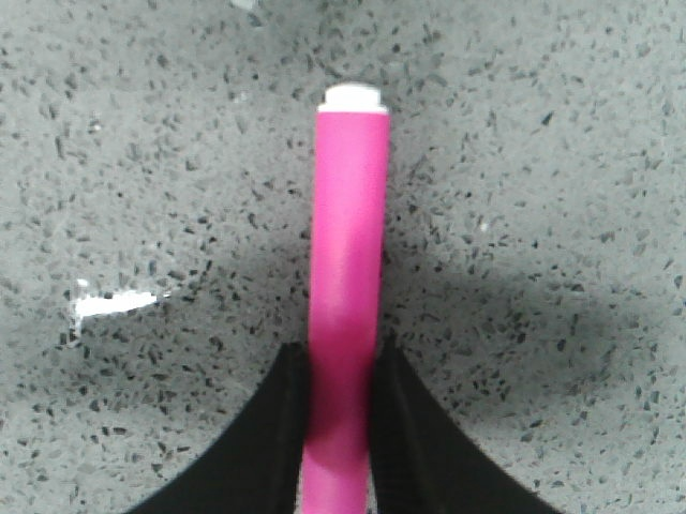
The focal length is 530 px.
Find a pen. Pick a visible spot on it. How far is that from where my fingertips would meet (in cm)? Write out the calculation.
Where the fingertips would meet: at (341, 385), depth ≈ 11.6 cm
Pen: at (347, 301), depth ≈ 10.1 cm
Ahead = object depth − fingertip depth = 10.1 − 11.6 = -1.5 cm
Right of the fingertips ≈ 0.1 cm
Down from the fingertips ≈ -2.0 cm
Straight-line distance = √(ahead² + right² + down²) = √((-1.5)² + 0.1² + (-2.0)²) = 2.5 cm
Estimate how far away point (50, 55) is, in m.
0.116
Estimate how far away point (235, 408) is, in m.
0.129
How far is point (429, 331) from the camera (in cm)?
13.1
